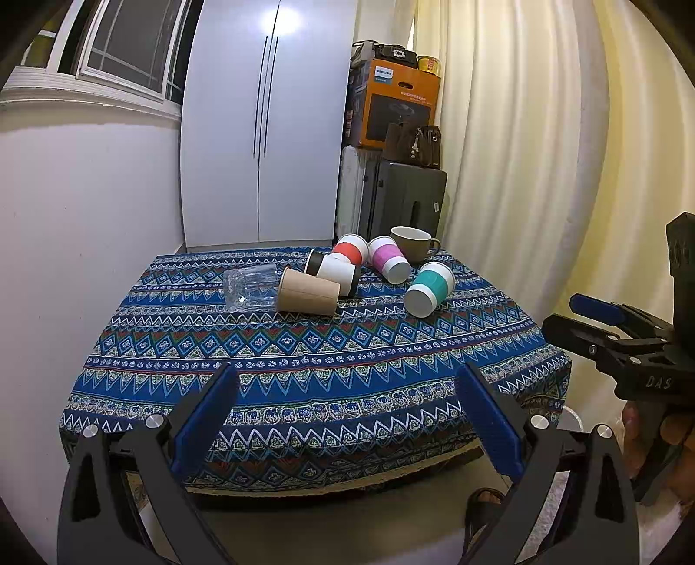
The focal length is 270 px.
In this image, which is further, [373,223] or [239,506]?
[373,223]

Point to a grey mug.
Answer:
(414, 244)

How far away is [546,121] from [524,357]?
890mm

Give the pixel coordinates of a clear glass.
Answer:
(251, 288)

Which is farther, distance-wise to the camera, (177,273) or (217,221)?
(217,221)

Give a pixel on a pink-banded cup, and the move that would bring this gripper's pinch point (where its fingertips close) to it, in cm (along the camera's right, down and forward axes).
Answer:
(389, 260), offset (8.0, -9.4, 38.4)

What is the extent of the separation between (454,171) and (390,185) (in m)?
0.359

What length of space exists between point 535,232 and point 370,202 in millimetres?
833

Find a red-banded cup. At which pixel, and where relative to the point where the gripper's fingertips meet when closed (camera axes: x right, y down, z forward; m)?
(350, 249), offset (0.004, -0.115, 0.386)

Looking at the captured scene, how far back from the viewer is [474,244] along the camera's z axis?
1163 millimetres

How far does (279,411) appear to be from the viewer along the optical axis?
256 mm

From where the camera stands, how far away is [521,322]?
1.466 ft

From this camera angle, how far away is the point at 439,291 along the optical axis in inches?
16.72

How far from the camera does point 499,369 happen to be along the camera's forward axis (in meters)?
0.332

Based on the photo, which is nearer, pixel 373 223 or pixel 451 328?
pixel 451 328

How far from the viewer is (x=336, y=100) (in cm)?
130.9

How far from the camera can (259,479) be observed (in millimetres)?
218

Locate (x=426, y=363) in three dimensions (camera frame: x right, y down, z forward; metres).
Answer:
(0.105, 0.098, 0.341)

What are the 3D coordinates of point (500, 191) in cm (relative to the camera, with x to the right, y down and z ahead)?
(65.1, -42.5, 96.2)

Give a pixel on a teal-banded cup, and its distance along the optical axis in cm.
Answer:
(429, 288), 41.6 cm

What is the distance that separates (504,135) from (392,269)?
902 mm

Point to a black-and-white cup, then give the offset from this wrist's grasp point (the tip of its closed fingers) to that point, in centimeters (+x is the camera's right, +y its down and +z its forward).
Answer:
(333, 270), offset (-2.3, -6.7, 30.7)

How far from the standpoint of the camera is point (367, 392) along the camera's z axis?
29.3 cm
